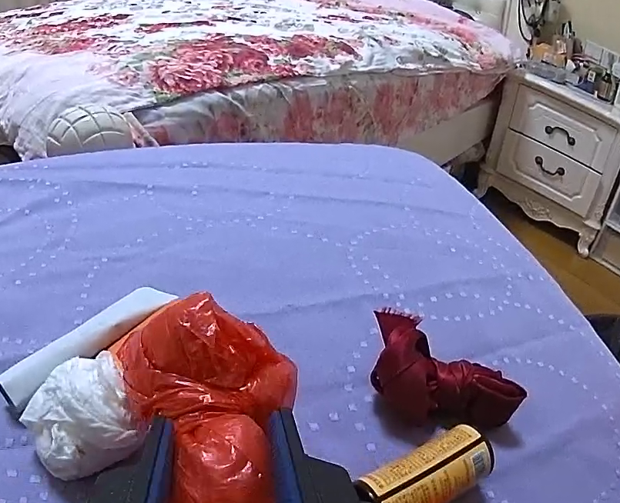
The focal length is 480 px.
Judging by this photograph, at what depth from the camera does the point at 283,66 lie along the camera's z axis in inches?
27.76

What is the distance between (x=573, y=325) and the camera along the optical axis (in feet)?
0.827

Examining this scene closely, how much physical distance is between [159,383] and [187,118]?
48.1 cm

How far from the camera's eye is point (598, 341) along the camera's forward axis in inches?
9.61

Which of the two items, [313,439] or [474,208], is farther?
[474,208]

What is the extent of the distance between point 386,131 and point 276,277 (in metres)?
0.830

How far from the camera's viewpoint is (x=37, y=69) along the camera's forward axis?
502 millimetres

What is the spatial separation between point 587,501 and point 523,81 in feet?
5.612

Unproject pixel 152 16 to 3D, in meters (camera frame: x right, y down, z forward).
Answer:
(-0.351, -0.584, 1.003)

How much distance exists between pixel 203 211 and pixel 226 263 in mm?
55

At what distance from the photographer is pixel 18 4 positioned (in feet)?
6.847

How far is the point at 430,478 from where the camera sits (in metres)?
0.141

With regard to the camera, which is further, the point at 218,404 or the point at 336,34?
the point at 336,34

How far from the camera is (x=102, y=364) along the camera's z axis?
0.458ft

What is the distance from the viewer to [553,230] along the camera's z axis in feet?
5.796

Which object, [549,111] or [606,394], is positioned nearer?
[606,394]

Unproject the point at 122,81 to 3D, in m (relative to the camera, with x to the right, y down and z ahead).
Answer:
(-0.215, -0.211, 0.511)
